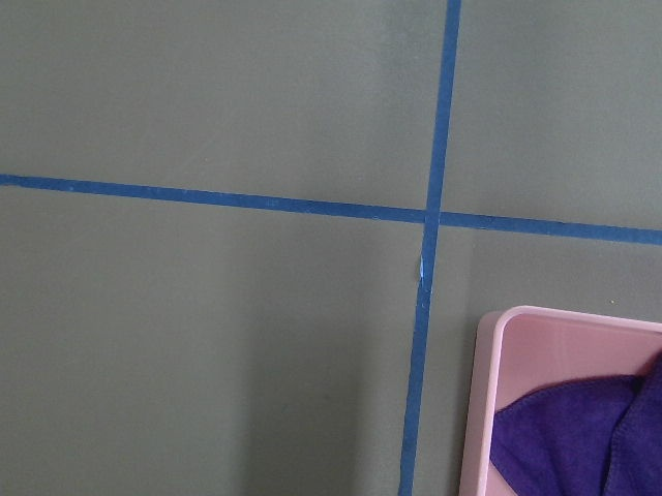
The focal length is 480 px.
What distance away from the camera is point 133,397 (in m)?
0.371

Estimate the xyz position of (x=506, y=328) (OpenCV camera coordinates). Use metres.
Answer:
(0.122, 0.057, 0.336)

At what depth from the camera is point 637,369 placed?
325mm

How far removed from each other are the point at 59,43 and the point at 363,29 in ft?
0.831

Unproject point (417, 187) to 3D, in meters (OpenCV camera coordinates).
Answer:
(0.063, -0.044, 0.353)

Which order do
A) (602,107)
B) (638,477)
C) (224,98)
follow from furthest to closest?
(224,98) → (602,107) → (638,477)

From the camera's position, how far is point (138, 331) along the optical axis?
14.73 inches

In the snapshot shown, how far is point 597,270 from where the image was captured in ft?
1.095

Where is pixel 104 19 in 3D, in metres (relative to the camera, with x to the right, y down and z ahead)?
(-0.187, -0.187, 0.393)

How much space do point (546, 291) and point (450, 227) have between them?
0.080 meters

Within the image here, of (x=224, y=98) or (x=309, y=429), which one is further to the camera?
(x=224, y=98)

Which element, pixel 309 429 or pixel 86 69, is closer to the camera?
pixel 309 429

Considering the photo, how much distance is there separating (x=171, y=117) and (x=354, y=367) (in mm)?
242

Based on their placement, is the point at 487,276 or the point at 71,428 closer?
the point at 487,276

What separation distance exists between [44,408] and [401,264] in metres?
0.305

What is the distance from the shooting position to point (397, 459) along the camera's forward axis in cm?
34.4

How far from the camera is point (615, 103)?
13.30 inches

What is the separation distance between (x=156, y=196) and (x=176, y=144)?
0.146 feet

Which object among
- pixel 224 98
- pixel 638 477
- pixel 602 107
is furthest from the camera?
pixel 224 98

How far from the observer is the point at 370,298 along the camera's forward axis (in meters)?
0.353

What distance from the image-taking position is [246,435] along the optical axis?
0.359 m

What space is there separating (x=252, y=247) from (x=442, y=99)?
0.590ft

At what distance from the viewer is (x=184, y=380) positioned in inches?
14.45
